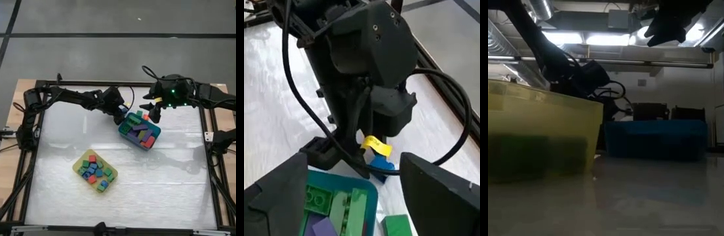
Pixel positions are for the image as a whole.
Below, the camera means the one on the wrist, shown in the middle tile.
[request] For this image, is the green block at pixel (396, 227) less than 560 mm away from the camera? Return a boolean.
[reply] true
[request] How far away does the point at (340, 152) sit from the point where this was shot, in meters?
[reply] Roughly 0.289 m from the viewpoint.
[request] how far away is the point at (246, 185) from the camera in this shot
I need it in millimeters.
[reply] About 359 mm.
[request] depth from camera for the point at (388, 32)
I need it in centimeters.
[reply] That's 23.9 cm.
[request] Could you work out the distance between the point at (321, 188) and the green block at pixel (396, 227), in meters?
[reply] That's roughly 0.107 m.
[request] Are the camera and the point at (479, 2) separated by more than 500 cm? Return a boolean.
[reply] false
